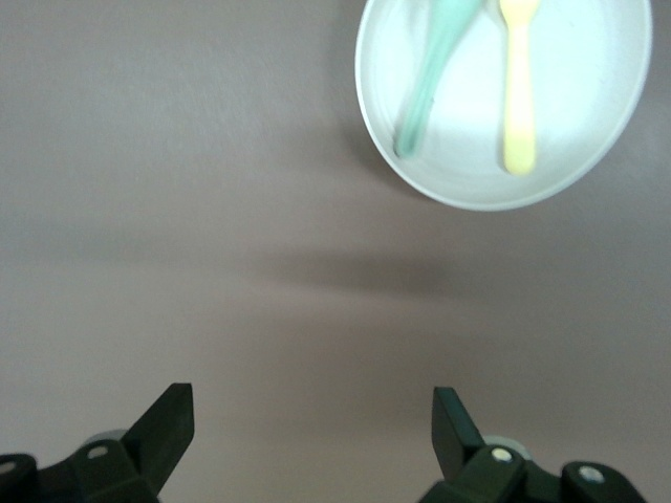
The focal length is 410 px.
Operator: Q: how far are the fingertips from the plate at (587, 126)?
A) 140 mm
B) 291 mm
C) 202 mm
D) 420 mm
Robot: B
Operator: What is the distance that the fingertips are from the fork at (516, 85)?
A) 1257 mm
B) 125 mm
C) 270 mm
D) 582 mm
Robot: C
